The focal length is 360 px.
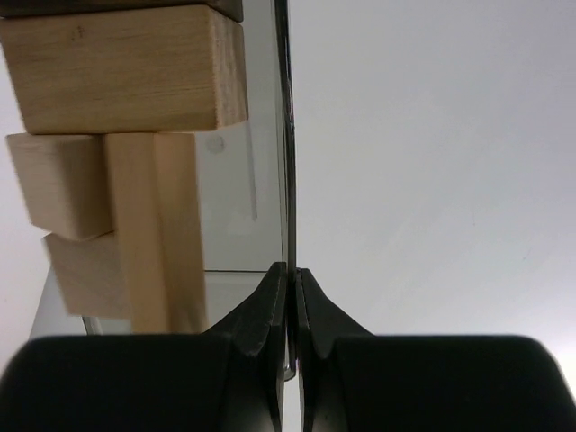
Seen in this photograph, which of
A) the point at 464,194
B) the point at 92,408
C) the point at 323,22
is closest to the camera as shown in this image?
the point at 92,408

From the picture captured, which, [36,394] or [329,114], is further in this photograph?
[329,114]

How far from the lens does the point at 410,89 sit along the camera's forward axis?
0.549 m

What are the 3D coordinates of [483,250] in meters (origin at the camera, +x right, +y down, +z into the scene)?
(0.329, 0.053, 0.612)

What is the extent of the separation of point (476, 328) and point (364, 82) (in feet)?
1.621

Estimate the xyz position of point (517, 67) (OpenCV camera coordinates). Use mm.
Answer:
(334, -230, 524)

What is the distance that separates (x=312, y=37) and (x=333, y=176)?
21.2cm

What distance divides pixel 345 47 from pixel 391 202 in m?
0.253

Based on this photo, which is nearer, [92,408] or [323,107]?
[92,408]

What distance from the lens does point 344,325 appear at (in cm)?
8.3

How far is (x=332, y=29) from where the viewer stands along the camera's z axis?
50.5 centimetres

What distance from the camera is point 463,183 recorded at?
22.76 inches

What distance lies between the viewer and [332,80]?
53.6 centimetres

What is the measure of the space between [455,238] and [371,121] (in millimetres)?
247

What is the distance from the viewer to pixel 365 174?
58.6 cm

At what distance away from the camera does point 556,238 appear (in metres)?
0.599

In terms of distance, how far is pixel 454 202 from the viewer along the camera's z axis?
23.16 inches
